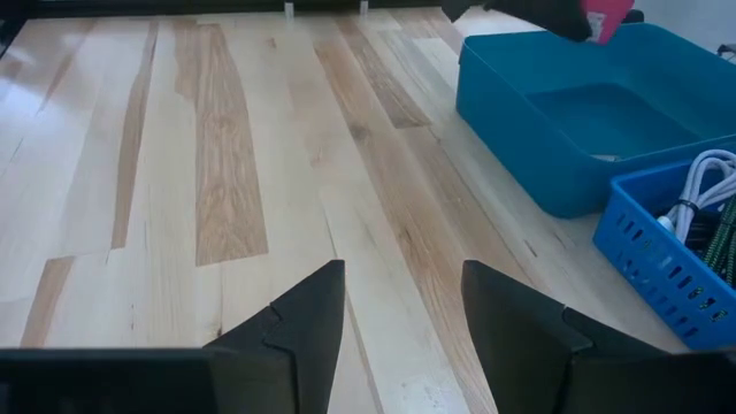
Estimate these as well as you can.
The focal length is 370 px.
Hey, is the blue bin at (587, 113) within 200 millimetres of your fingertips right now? no
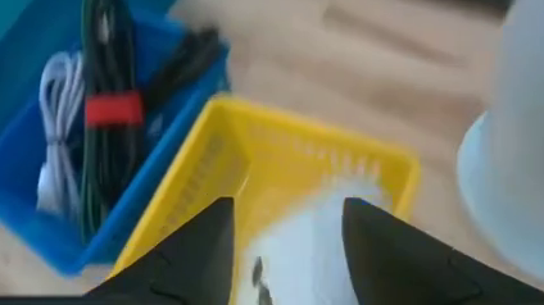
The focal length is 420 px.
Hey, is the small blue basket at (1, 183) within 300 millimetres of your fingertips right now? yes
